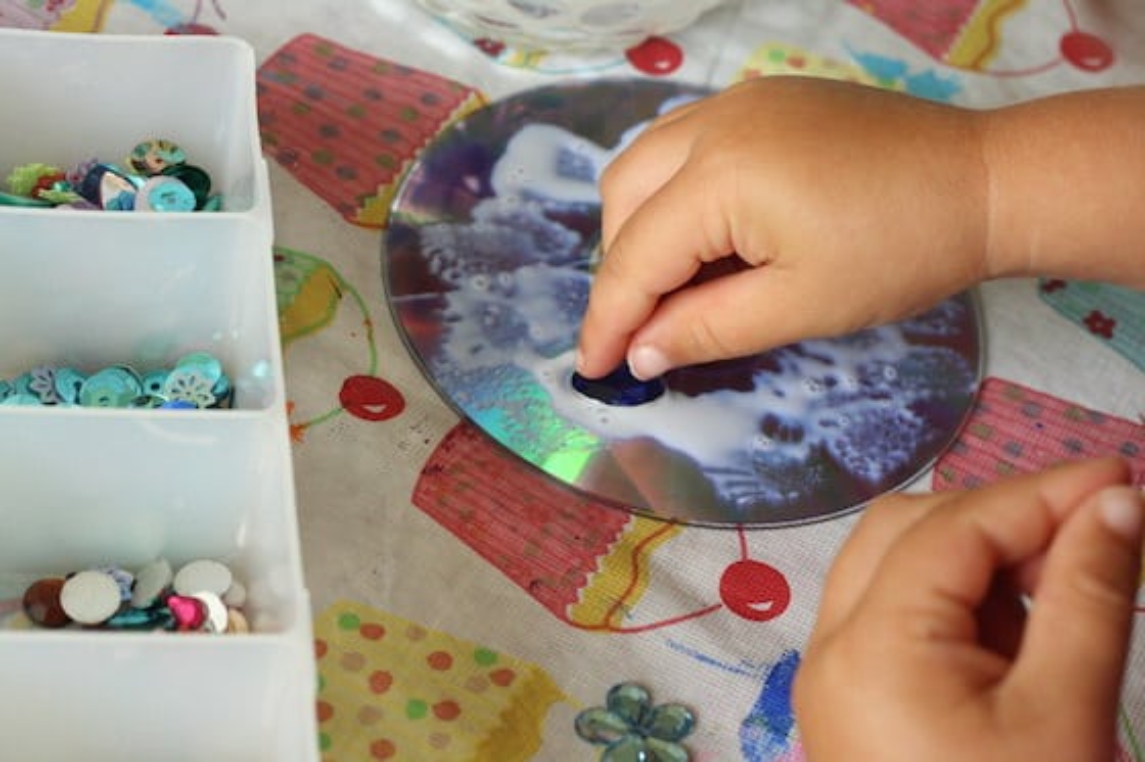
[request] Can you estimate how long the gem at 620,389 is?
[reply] 1.8 centimeters.
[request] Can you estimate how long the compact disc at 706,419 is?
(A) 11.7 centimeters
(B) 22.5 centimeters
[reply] A
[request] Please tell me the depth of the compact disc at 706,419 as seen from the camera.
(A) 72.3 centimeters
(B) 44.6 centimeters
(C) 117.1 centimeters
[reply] B
